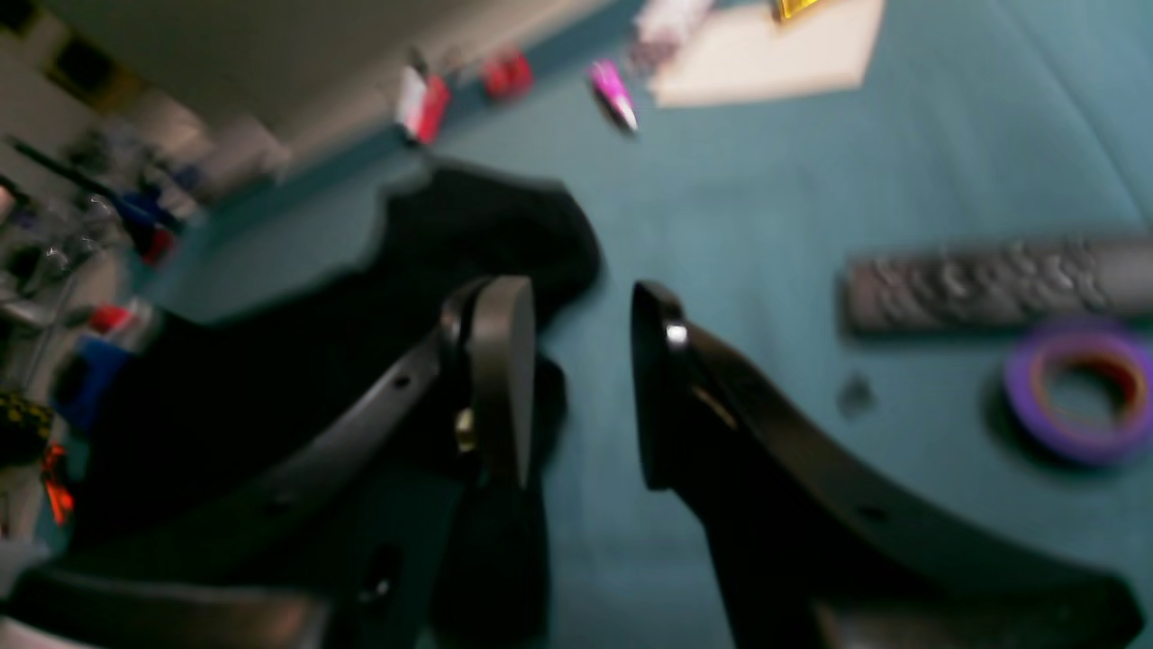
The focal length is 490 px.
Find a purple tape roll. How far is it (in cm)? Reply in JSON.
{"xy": [1080, 393], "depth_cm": 18.6}
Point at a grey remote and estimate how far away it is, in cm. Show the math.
Position in the image: (991, 280)
Opposite edges: (993, 240), (998, 328)
Size in pixels = sqrt((998 - 993)**2 + (328 - 240)**2) = 88 px
Physical size ~ 3.8 cm
Distance = focal length * physical size / size in pixels = 490 * 3.8 / 88 = 21.2 cm
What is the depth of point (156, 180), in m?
0.742
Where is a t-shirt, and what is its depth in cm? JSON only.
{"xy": [271, 361], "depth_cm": 43.9}
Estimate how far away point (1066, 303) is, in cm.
19.0
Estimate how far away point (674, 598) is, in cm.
22.3
